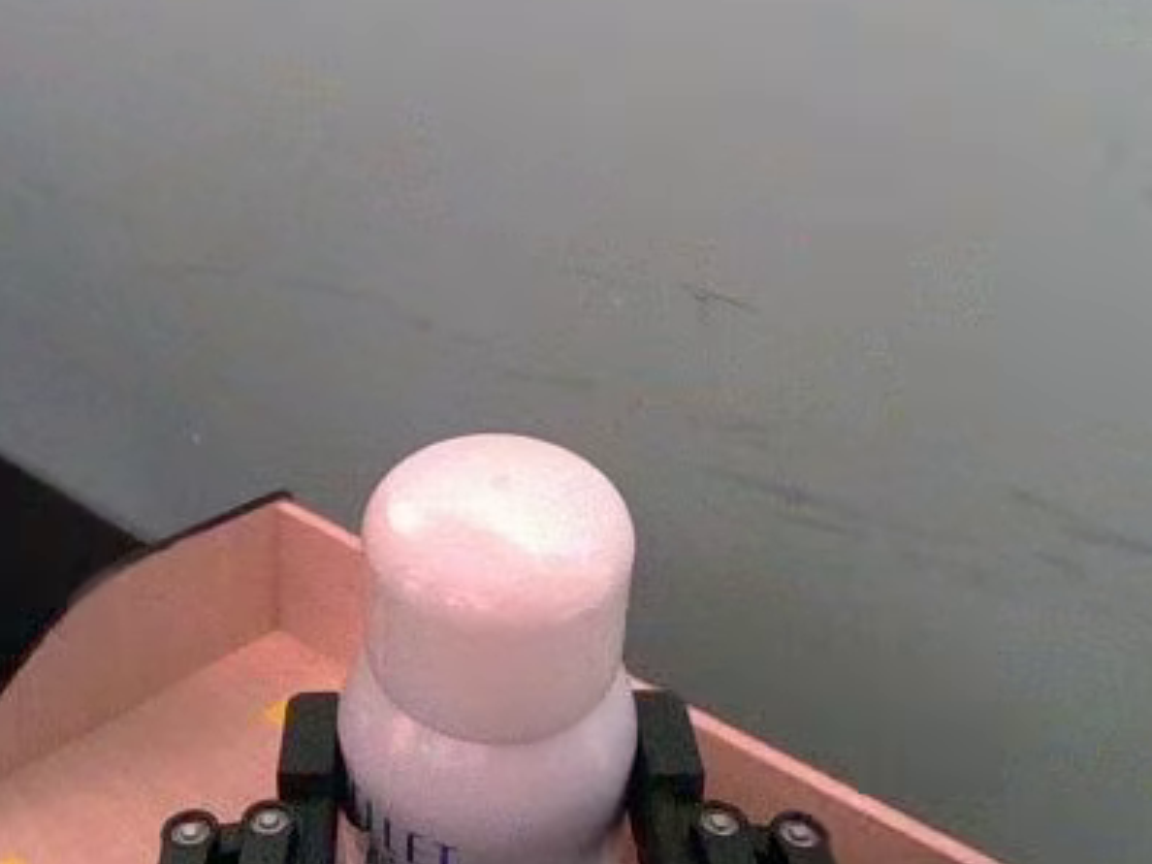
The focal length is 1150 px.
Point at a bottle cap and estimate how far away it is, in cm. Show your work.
Location: (493, 533)
Edge pixels: (497, 434), (497, 740)
Span in the image = 740 - 434 = 306 px
Physical span ≈ 3.7 cm
Depth = focal length * physical span / span in the image = 1150 * 3.7 / 306 = 13.9 cm
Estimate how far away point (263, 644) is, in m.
0.422
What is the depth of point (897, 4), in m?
0.317
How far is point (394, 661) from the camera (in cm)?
13.9
